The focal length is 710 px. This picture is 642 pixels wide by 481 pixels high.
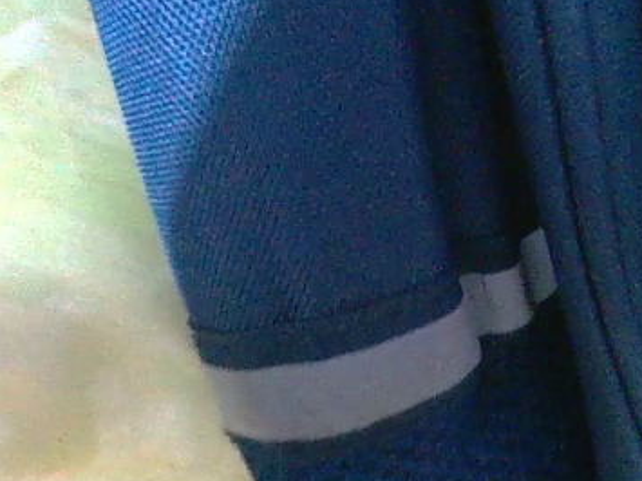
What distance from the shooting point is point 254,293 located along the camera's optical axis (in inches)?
3.25

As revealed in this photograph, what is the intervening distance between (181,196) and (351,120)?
0.070 feet

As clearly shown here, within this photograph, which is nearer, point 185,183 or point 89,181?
point 185,183

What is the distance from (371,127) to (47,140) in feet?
0.158

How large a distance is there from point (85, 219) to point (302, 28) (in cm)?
4.7

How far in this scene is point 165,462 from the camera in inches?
4.47

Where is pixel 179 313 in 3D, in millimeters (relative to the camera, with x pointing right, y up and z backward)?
(-22, -12, -113)

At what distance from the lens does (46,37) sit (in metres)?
0.101

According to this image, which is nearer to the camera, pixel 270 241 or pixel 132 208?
pixel 270 241

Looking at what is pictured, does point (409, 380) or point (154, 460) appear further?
point (154, 460)

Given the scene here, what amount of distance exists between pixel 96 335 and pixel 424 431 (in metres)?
0.051

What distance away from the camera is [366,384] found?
0.084 meters

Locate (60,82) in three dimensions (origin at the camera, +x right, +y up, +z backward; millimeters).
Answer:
(-36, 22, -102)

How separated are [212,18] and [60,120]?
36 mm

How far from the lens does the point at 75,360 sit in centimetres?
10.6

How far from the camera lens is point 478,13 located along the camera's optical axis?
0.086 meters

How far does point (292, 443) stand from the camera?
0.086 metres

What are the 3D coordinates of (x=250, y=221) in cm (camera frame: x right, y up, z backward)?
(-0.8, 0.2, -8.1)

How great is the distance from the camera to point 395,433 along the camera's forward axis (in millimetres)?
86

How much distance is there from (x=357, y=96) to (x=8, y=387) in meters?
0.064

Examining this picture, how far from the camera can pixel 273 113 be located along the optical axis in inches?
3.07
